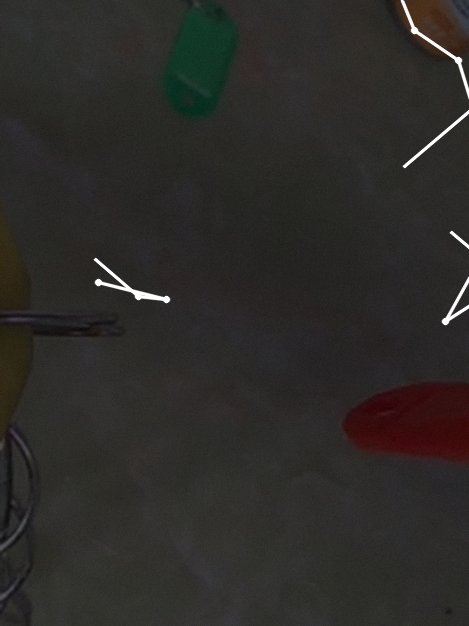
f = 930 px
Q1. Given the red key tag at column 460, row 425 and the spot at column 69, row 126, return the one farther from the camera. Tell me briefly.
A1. the spot at column 69, row 126

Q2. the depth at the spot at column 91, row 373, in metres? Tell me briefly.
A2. Estimated at 0.292 meters.

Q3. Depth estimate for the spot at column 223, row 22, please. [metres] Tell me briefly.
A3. Approximately 0.346 meters.

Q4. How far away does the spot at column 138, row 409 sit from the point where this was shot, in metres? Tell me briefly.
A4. Close to 0.299 meters.

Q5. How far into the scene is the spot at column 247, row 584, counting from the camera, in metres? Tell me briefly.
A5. Maybe 0.307 meters.

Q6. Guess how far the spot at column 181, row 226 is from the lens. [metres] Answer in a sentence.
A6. The depth is 0.322 meters.

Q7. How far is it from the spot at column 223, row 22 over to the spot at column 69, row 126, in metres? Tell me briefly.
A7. About 0.079 meters apart.

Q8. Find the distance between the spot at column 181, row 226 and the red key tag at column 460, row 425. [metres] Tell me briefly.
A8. Around 0.197 meters, point to point.

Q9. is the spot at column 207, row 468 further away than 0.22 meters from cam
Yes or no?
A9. yes

